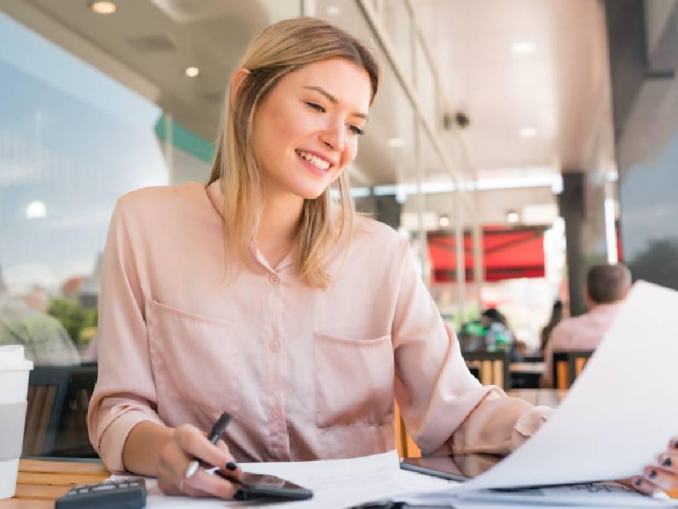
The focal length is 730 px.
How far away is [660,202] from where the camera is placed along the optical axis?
4646mm

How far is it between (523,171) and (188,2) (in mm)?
10152

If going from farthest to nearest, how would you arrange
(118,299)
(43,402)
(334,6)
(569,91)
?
(569,91) → (334,6) → (43,402) → (118,299)

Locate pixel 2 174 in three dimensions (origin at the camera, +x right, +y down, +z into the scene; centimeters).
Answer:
(-112, -27, 239)

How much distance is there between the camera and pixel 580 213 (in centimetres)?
1239

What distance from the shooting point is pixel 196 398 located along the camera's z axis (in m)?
1.11

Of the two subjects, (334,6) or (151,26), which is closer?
(151,26)

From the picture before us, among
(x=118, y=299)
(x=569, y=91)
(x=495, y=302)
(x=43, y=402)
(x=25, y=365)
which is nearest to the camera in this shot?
(x=25, y=365)

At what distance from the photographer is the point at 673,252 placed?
14.9 feet

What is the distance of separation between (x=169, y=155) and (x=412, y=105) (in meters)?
3.29

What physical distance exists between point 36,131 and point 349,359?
1927 millimetres

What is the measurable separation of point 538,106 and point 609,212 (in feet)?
5.80

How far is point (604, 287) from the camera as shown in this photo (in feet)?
13.2

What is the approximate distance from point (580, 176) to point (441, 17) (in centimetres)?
708

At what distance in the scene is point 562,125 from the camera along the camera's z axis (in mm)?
9891

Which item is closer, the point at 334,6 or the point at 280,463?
the point at 280,463

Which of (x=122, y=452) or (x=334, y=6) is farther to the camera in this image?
(x=334, y=6)

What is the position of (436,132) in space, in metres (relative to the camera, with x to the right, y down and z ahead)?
(1.04, -1.30, 7.79)

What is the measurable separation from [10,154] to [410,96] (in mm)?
4056

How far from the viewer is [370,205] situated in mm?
4721

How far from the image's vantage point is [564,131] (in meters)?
10.2

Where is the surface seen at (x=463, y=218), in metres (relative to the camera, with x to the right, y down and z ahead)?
(1.84, -0.53, 10.78)

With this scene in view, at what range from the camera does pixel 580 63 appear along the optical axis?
24.2 ft
